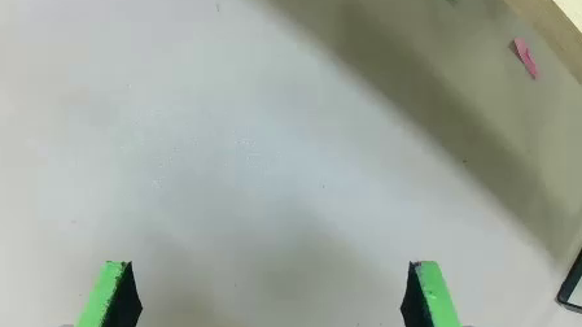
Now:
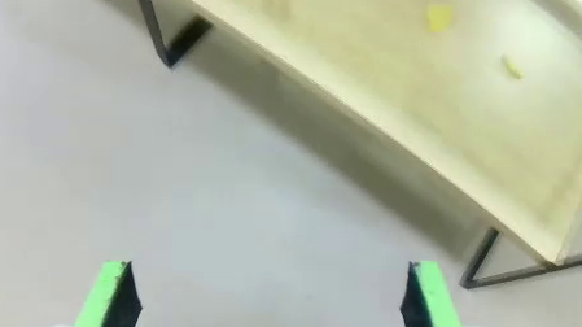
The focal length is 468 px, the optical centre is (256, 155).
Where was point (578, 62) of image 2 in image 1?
out of view
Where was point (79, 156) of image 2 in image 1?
out of view
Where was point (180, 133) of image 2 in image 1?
[106, 30]
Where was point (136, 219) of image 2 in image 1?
[28, 199]
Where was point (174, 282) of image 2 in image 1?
hidden
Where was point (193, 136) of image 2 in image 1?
[131, 37]
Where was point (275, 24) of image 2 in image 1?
out of view
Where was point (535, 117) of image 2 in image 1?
out of view
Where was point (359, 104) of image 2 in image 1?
out of view
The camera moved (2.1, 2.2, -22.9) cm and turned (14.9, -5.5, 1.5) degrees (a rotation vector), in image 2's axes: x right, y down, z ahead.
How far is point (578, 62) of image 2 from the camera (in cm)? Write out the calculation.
In image 1: out of view, so can't triangulate
Depth ≈ 33.8 cm
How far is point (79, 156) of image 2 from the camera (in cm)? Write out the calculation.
In image 1: out of view, so can't triangulate
Depth ≈ 47.7 cm
